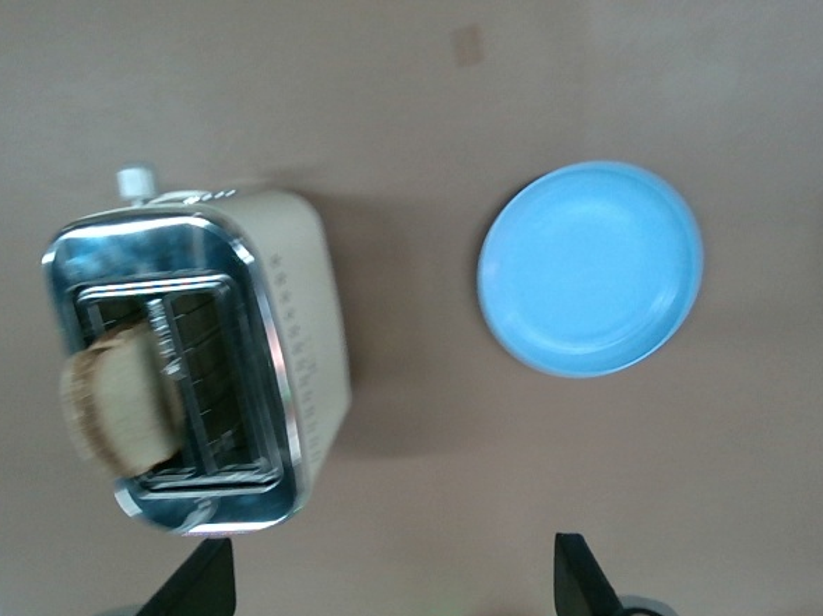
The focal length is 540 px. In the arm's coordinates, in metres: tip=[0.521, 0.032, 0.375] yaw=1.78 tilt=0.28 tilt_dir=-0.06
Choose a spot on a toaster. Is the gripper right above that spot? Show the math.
Toaster: pixel (227, 275)
Going straight down, the gripper lands at: (449, 267)
Gap right in the image: about -0.136 m
Gap up in the image: about 0.037 m
Image right, in the arm's axes = (cos(yaw), sin(yaw)) = (cos(1.78), sin(1.78)) = (-0.208, 0.978)
Image up, in the arm's axes = (-sin(yaw), cos(yaw)) = (-0.978, -0.208)
Move = gap right * image right + gap up * image up = -0.136 * (-0.208, 0.978) + 0.037 * (-0.978, -0.208) = (-0.008, -0.141) m
Target = tip + move = (0.521, 0.032) + (-0.008, -0.141) = (0.513, -0.109) m
Distance to move = sqrt((-0.008)^2 + (-0.141)^2) = 0.141 m
Lined up (within 0.02 m)? 0.141 >= 0.02, so no
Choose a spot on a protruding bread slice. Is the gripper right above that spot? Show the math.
Protruding bread slice: pixel (122, 405)
Going straight down, the gripper lands at: (449, 267)
Gap right in the image: about -0.210 m
Gap up in the image: about -0.044 m
Image right, in the arm's axes = (cos(yaw), sin(yaw)) = (cos(1.78), sin(1.78)) = (-0.208, 0.978)
Image up, in the arm's axes = (-sin(yaw), cos(yaw)) = (-0.978, -0.208)
Move = gap right * image right + gap up * image up = -0.210 * (-0.208, 0.978) + (-0.044) * (-0.978, -0.208) = (0.087, -0.196) m
Target = tip + move = (0.521, 0.032) + (0.087, -0.196) = (0.608, -0.164) m
Distance to move = sqrt(0.087^2 + (-0.196)^2) = 0.214 m
Lined up (within 0.02 m)? 0.214 >= 0.02, so no
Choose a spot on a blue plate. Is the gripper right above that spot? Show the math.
Blue plate: pixel (590, 266)
Going straight down, the gripper lands at: (449, 267)
Gap right in the image: about 0.132 m
Gap up in the image: about 0.002 m
Image right, in the arm's axes = (cos(yaw), sin(yaw)) = (cos(1.78), sin(1.78)) = (-0.208, 0.978)
Image up, in the arm's axes = (-sin(yaw), cos(yaw)) = (-0.978, -0.208)
Move = gap right * image right + gap up * image up = 0.132 * (-0.208, 0.978) + 0.002 * (-0.978, -0.208) = (-0.029, 0.129) m
Target = tip + move = (0.521, 0.032) + (-0.029, 0.129) = (0.492, 0.161) m
Distance to move = sqrt((-0.029)^2 + 0.129^2) = 0.132 m
Lined up (within 0.02 m)? 0.132 >= 0.02, so no
